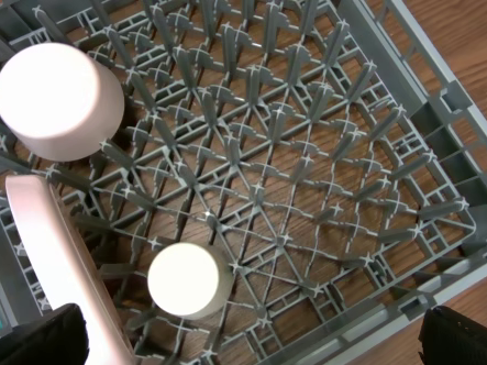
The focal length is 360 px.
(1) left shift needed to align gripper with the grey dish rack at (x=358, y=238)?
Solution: no
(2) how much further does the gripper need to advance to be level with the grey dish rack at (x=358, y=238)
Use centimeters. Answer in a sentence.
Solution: Along the tool axis, the grey dish rack at (x=358, y=238) sits beyond the tool tip by 27.1 centimetres.
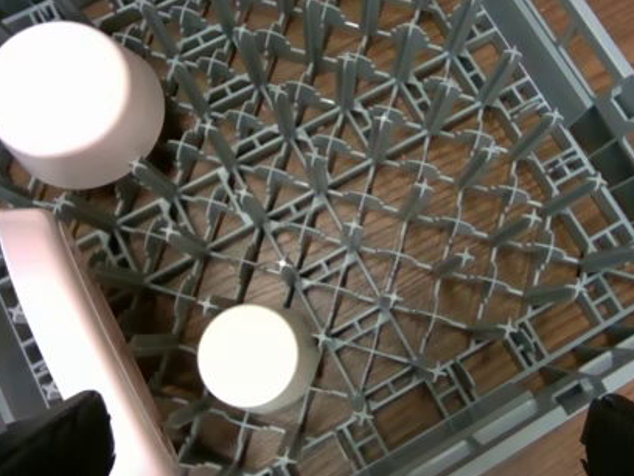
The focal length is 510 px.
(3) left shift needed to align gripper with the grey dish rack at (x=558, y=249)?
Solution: no
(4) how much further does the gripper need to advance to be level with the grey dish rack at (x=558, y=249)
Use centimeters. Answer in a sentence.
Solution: Along the tool axis, the grey dish rack at (x=558, y=249) sits beyond the tool tip by 27.9 centimetres.
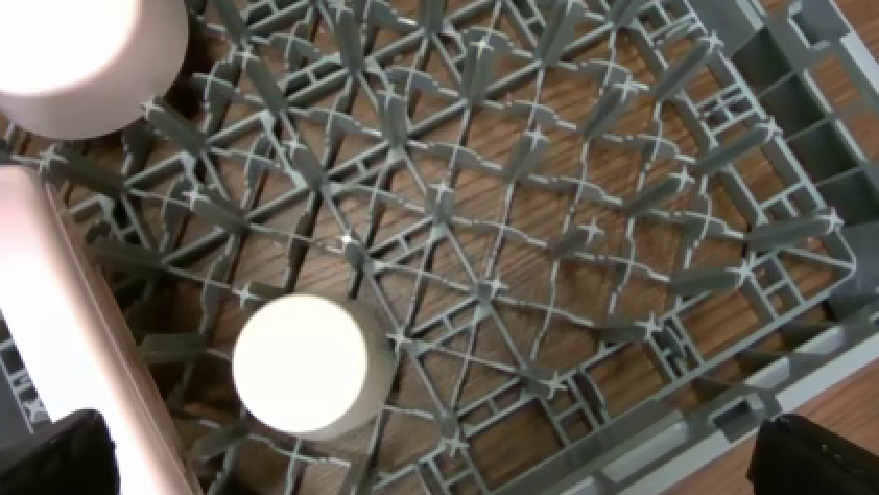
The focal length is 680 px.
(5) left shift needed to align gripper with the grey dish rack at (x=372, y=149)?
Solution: yes
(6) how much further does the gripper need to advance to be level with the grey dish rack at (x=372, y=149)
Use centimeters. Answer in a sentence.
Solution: Along the tool axis, the grey dish rack at (x=372, y=149) sits beyond the tool tip by 31.5 centimetres.
